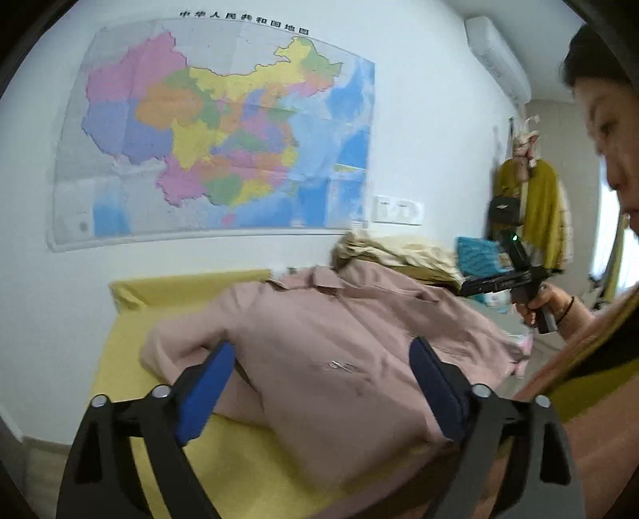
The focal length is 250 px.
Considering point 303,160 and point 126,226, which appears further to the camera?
point 303,160

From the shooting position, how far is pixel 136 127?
1.173ft

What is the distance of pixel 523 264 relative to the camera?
1.002 feet

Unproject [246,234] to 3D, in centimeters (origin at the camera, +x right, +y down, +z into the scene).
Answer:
(-18.2, -9.6, 57.7)

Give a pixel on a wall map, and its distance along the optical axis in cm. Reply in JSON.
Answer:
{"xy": [216, 132], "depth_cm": 45.6}

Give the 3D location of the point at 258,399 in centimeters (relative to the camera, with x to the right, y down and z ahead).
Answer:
(-7.1, 14.0, 24.5)

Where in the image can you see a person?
(599, 120)

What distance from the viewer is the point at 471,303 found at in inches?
25.26

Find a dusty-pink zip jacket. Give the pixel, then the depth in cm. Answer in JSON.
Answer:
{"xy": [328, 343], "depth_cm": 37.2}

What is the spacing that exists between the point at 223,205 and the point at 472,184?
111.8 cm

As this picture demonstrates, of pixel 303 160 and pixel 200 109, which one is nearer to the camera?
pixel 200 109

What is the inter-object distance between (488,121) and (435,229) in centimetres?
81.3

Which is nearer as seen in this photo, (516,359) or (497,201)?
(516,359)

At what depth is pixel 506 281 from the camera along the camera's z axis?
314 millimetres

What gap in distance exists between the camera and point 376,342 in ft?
1.311

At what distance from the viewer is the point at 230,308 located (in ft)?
1.317

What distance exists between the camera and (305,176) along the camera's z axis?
1.967 ft

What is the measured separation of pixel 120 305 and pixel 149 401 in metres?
0.535

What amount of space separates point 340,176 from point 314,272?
0.277 meters

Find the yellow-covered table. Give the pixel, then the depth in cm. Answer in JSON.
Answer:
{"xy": [120, 343], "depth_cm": 28.9}

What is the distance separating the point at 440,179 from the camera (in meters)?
0.863
